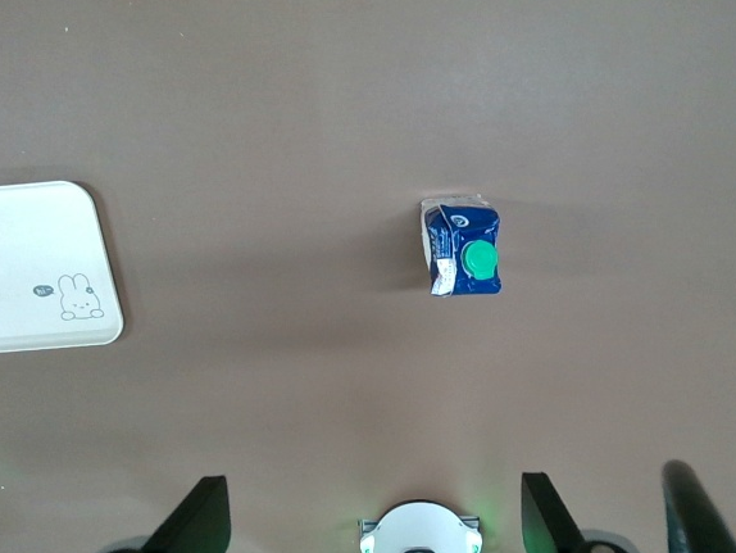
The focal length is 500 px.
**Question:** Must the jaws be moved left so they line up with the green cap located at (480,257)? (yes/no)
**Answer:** No

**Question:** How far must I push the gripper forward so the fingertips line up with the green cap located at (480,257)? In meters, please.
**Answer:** About 0.285m

